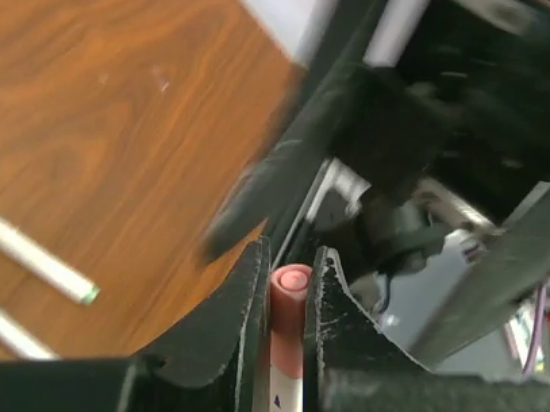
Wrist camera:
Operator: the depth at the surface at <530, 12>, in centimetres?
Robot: 14 centimetres
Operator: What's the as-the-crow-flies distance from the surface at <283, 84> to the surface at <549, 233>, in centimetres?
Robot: 56 centimetres
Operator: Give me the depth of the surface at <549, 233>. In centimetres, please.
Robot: 14 centimetres
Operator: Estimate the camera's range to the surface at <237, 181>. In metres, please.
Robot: 0.54 metres
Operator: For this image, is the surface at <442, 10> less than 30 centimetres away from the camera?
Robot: yes
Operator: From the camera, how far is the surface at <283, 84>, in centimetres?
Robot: 67 centimetres
